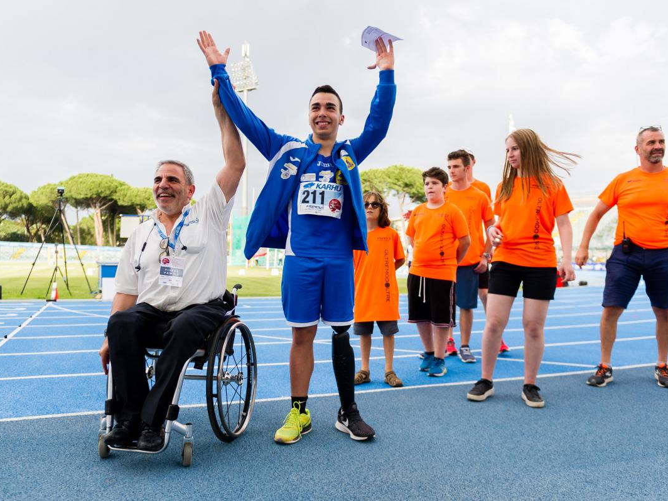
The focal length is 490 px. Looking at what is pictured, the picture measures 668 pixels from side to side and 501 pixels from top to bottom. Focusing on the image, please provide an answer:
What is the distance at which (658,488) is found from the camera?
1.88 meters

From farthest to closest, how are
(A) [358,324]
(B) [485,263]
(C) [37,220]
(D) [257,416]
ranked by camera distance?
(C) [37,220]
(B) [485,263]
(A) [358,324]
(D) [257,416]

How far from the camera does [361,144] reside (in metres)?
2.63

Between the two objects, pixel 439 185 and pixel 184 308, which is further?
pixel 439 185

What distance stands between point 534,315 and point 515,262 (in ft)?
1.17

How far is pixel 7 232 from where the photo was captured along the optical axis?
43.0 m

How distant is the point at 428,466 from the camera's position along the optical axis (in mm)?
2119

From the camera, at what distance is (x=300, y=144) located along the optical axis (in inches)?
101

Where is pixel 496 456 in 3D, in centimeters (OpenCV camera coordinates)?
(75, 95, 222)

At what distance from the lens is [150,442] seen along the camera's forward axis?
205 cm

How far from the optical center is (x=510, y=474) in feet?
6.63

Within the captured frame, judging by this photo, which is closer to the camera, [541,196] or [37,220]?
[541,196]

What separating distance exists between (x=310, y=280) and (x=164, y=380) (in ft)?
2.72

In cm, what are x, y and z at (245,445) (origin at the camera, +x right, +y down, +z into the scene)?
(-43, 95, 239)

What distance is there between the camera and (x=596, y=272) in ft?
88.3

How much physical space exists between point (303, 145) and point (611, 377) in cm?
290

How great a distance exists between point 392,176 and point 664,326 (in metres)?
46.8

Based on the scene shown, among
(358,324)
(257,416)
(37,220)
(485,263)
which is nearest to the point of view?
(257,416)

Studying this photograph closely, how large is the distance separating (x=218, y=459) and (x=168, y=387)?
421mm

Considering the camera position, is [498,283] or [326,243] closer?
[326,243]

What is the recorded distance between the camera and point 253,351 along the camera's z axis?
267cm

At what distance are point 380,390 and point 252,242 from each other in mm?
1582

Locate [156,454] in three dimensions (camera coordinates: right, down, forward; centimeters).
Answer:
(-81, 93, 224)
